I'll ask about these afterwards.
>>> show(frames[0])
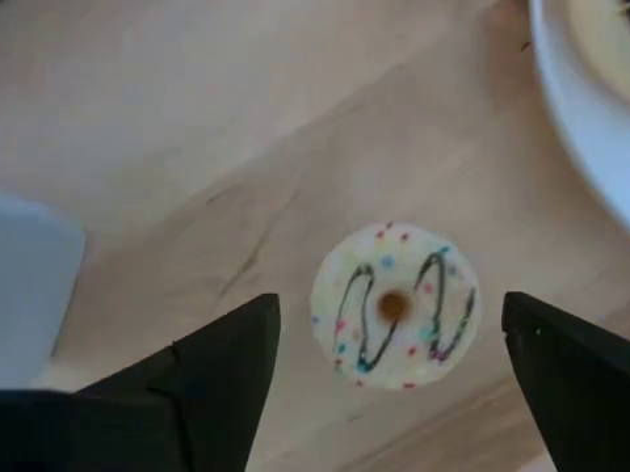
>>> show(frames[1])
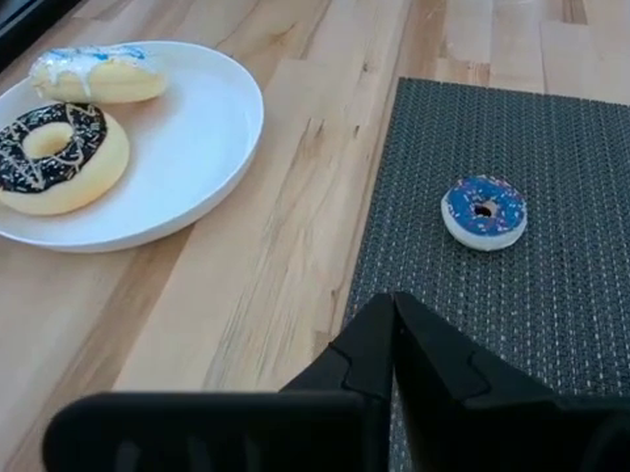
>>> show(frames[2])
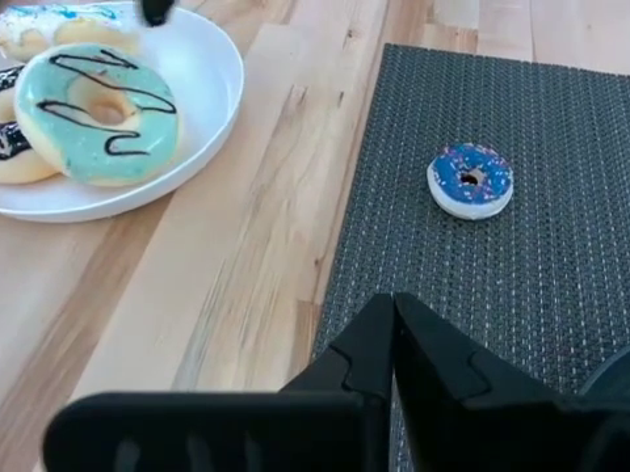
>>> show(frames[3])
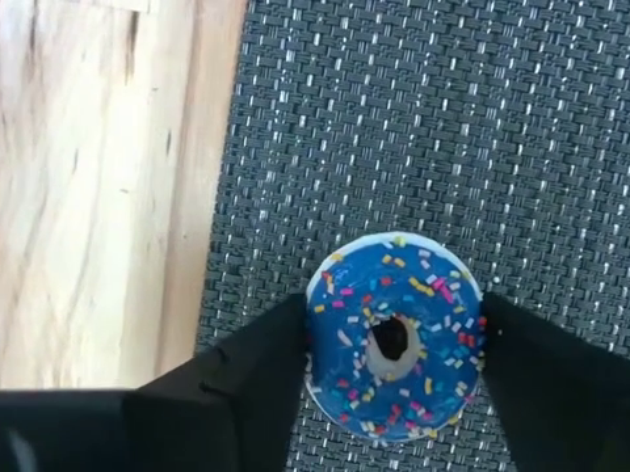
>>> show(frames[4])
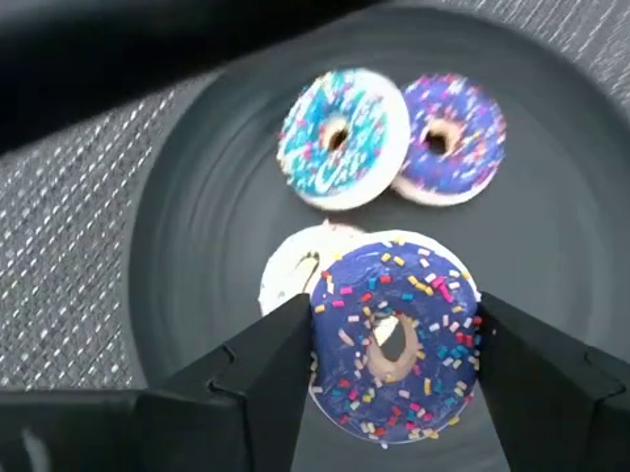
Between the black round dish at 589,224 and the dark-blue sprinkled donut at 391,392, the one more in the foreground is the dark-blue sprinkled donut.
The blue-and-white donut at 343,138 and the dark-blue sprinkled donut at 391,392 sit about 94 mm from each other.
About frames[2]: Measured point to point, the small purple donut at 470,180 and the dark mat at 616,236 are 90 mm apart.
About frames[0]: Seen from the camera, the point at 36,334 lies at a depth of 139 mm.
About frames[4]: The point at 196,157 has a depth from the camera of 177 mm.
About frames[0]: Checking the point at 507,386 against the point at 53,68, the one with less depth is the point at 507,386.
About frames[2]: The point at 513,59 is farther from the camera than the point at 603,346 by 122 mm.
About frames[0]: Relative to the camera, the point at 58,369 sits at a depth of 147 mm.
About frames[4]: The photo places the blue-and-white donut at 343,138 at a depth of 154 mm.
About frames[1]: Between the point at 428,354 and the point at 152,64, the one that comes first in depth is the point at 428,354.
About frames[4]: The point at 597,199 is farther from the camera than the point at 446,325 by 88 mm.
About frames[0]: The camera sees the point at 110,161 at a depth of 146 mm.
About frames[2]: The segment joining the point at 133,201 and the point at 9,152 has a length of 72 mm.
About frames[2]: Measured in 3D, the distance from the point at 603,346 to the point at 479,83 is 201 mm.
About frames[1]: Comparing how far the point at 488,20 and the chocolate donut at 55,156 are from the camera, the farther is the point at 488,20.
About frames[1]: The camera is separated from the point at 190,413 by 35 mm.
